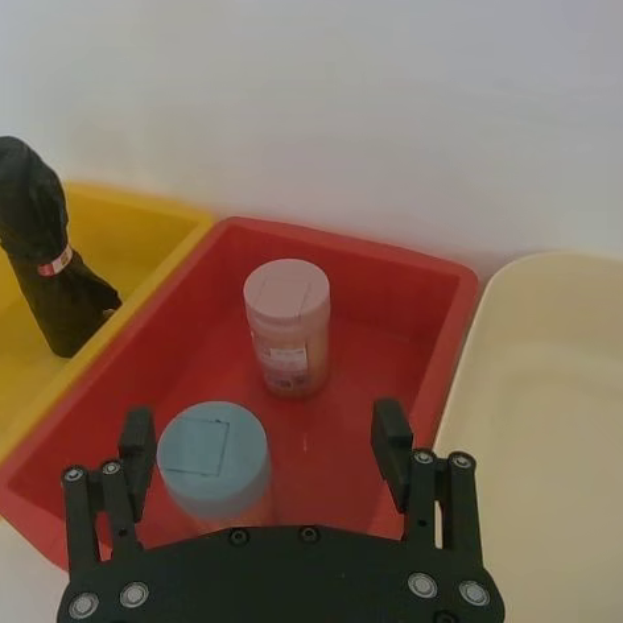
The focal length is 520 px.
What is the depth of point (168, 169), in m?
0.417
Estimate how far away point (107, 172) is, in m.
0.451
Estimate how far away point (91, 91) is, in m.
0.397
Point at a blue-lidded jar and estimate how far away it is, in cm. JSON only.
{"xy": [210, 458], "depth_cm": 22.5}
